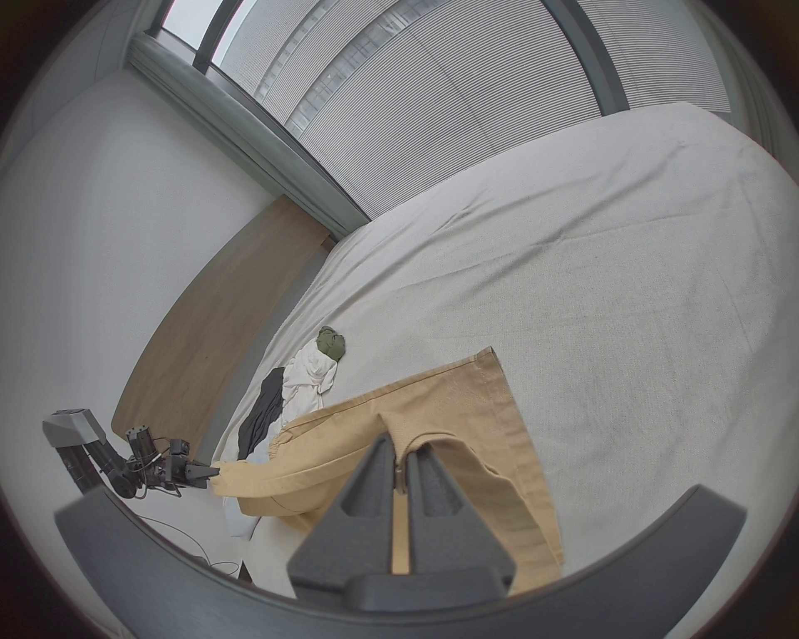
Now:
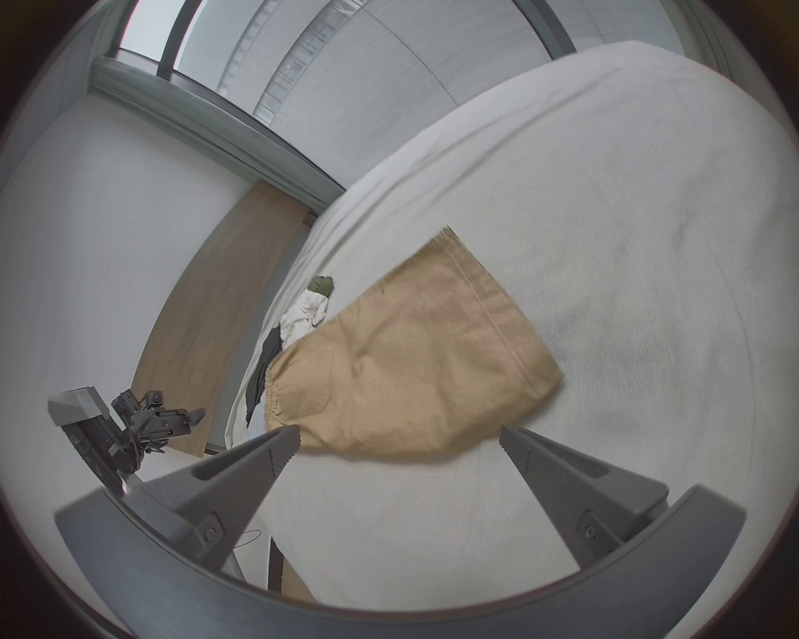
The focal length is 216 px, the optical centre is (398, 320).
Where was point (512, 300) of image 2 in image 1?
[549, 482]
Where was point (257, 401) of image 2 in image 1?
[252, 449]
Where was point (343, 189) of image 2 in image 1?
[368, 218]
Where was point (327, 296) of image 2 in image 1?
[337, 361]
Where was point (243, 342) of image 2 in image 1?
[242, 366]
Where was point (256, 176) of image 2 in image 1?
[280, 191]
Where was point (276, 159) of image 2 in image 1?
[302, 177]
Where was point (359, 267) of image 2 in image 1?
[377, 342]
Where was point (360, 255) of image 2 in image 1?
[379, 324]
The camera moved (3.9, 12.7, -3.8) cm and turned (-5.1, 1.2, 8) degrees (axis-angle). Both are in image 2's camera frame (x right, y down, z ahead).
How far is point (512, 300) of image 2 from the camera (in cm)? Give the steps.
Match in image 1: (549, 482)
Lens distortion: too large to triangulate
Depth by eye: about 18.7 cm
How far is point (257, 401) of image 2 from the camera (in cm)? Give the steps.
Match in image 1: (252, 449)
Lens distortion: too large to triangulate
Depth by eye: about 50.0 cm
